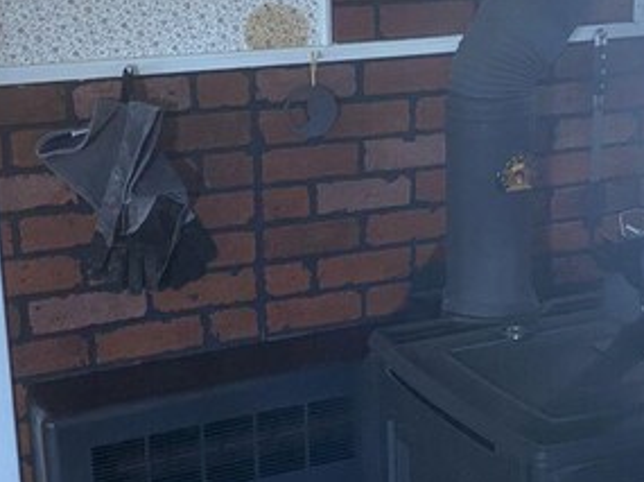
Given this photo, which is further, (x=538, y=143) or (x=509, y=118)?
(x=538, y=143)

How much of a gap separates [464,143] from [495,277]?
0.81 feet

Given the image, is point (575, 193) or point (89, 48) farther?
point (575, 193)

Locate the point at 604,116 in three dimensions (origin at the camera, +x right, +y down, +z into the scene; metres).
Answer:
(0.59, -0.26, 2.63)

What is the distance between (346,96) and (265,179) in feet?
0.74

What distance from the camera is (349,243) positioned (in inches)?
97.1

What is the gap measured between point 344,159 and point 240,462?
612 mm

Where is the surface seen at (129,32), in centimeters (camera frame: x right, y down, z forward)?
(-34, -37, 222)

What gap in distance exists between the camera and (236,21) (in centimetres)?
229

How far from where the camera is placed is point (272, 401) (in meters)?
2.22

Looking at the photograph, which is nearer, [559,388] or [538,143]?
[559,388]

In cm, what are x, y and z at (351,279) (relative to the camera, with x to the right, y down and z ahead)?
(6, 8, 249)

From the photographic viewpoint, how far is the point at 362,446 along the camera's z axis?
2288mm

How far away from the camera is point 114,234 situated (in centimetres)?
218

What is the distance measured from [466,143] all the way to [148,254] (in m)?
0.59

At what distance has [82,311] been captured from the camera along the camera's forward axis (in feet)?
7.52

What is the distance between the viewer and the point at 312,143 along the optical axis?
238cm

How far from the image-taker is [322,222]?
7.99 ft

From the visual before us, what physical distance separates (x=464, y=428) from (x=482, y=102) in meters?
0.59

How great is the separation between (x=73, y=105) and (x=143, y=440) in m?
0.59

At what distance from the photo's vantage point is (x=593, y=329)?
2.21m
